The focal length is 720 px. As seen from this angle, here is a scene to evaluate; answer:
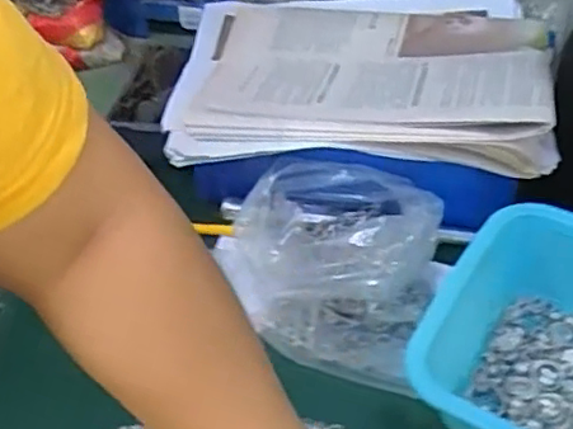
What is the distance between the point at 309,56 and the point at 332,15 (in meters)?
0.054

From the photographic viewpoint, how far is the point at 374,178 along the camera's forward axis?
0.577m

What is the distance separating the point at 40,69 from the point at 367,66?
39.1 cm

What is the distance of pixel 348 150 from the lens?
0.566m

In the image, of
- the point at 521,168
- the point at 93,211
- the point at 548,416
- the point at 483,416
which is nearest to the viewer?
the point at 93,211

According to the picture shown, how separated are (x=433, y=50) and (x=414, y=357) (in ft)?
0.975

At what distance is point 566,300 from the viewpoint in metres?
0.535

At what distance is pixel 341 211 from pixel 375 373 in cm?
14.6

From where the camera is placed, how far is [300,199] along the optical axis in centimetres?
59.0

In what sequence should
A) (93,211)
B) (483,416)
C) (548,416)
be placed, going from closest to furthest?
(93,211) → (483,416) → (548,416)

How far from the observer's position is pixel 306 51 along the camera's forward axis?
0.662m

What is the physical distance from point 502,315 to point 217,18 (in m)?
0.408

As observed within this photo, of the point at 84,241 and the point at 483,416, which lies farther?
the point at 483,416

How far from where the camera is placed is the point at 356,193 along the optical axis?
22.94 inches

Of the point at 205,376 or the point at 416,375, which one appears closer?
the point at 205,376

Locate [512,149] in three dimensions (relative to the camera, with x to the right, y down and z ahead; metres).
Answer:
(0.163, -0.047, 0.517)

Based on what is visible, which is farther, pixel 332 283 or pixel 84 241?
pixel 332 283

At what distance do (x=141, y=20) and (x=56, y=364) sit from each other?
2.060 metres

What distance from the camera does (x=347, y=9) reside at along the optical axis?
2.267 ft

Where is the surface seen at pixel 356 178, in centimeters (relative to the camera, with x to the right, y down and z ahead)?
(5.6, -2.9, 57.8)

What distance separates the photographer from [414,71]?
0.607m

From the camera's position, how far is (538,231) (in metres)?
0.530

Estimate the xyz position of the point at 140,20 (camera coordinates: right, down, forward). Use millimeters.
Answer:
(-489, -649, 2428)
